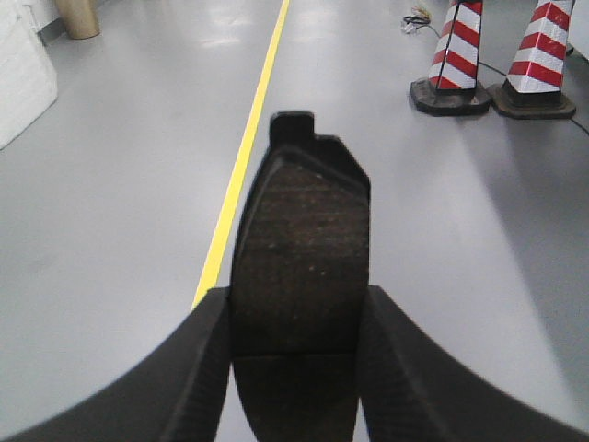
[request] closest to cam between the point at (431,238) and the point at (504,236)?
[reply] The point at (431,238).
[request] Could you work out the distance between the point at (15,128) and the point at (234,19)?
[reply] Around 6.4ft.
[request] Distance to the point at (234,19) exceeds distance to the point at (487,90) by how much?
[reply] Around 3.9ft.
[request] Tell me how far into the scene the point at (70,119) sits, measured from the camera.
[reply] Around 8.0ft.
